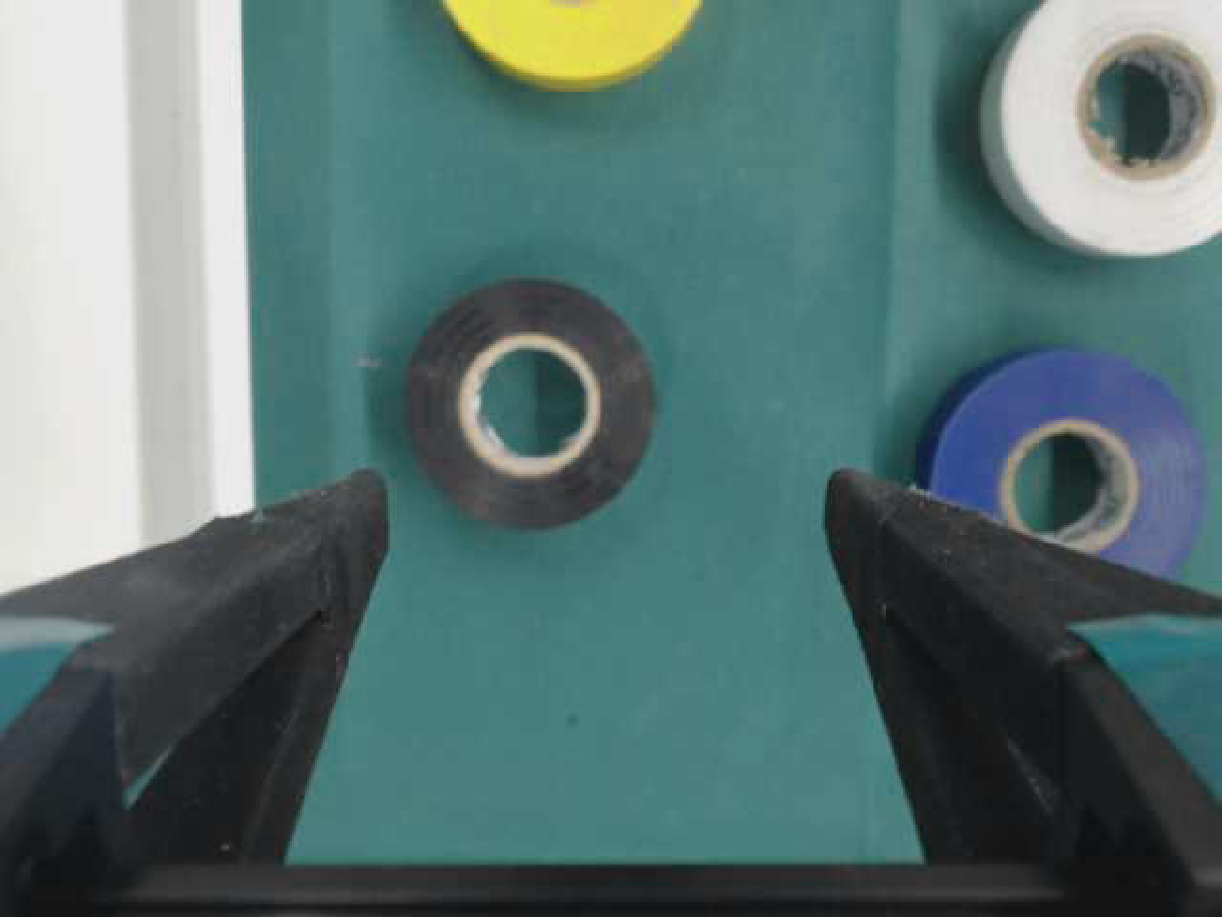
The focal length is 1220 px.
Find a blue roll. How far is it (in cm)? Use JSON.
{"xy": [1146, 411], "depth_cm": 32.4}
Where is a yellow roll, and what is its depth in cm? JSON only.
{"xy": [573, 50], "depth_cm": 31.2}
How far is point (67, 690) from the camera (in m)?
0.091
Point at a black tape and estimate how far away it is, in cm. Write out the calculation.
Location: (623, 407)
Opposite edges: (530, 277), (530, 528)
Size in pixels = 528 − 277 = 251 px
Actual size ≈ 6.6 cm
Distance from the camera = focal length × actual size / size in pixels = 1220 × 6.6 / 251 = 32.1 cm
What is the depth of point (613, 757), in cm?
35.1
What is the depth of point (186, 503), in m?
0.339
